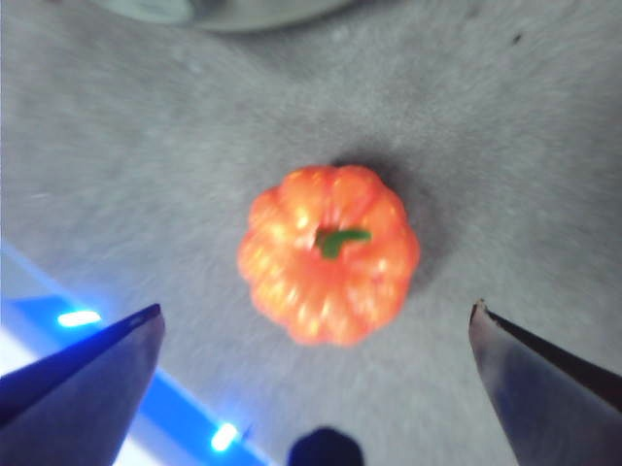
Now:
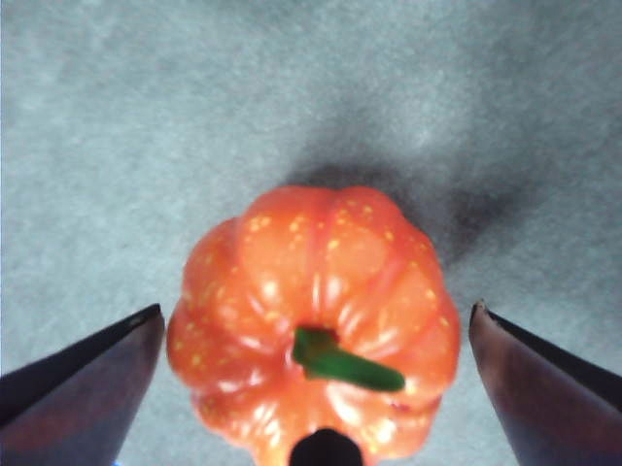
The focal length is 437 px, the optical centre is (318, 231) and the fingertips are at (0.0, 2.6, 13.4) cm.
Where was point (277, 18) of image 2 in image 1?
[307, 76]
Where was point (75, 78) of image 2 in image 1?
[181, 114]
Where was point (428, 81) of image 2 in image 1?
[398, 108]
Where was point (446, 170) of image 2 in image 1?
[412, 162]
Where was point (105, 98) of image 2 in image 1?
[200, 127]
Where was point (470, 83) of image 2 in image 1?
[424, 109]
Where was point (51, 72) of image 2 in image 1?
[165, 111]
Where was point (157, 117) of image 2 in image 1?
[232, 137]
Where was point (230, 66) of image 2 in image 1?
[278, 105]
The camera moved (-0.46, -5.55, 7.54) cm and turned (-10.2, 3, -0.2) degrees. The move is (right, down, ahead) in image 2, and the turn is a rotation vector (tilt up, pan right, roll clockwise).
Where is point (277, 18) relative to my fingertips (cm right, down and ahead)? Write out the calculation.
Same point in image 1: (307, 76)
Lens distortion: small
Corrected for the turn = (307, 76) rotated by (10.2, -3, 0.2) degrees = (283, -19)
Disparity in y = -19 - 18 = -37 px
Pixels from centre = -19 - 231 = -250 px
Depth = (focal length * move down - pixels from centre * move ahead) / disparity = (437 * (-5.55) - (-250) * 7.54) / (-37) = (-2425.35 - (-1885)) / (-37) = -540.35 / (-37) = 14.6 cm
Right of the camera = (x - centre x) * depth / focal length = (277 - 318) * 14.6 / 437 = -1.4 cm
Down from the camera = (y - centre y) * depth / focal length = (18 - 231) * 14.6 / 437 = -7.1 cm
Offset = (right, down, depth) - fingertips = (-1.4, -7.1, 14.6) - (0.0, 2.6, 13.4) = (-1.4, -9.7, 1.2) cm
Is that point where the fingertips would close? no
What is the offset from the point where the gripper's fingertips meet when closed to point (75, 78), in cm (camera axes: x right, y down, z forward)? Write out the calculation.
Same point in image 1: (181, 114)
Lens distortion: small
Corrected for the turn = (181, 114) rotated by (10.2, -3, 0.2) degrees = (146, 22)
Disparity in x = 146 - 75 = 71 px
Pixels from centre = 146 - 318 = -172 px
Depth = (focal length * move right - pixels from centre * move ahead) / disparity = (437 * (-0.46) - (-172) * 7.54) / 71 = (-201.02 - (-1296.88)) / 71 = 1095.86 / 71 = 15.4 cm
Right of the camera = (x - centre x) * depth / focal length = (75 - 318) * 15.4 / 437 = -8.6 cm
Down from the camera = (y - centre y) * depth / focal length = (78 - 231) * 15.4 / 437 = -5.4 cm
Offset = (right, down, depth) - fingertips = (-8.6, -5.4, 15.4) - (0.0, 2.6, 13.4) = (-8.6, -8.0, 2.0) cm
Is that point where the fingertips would close? no
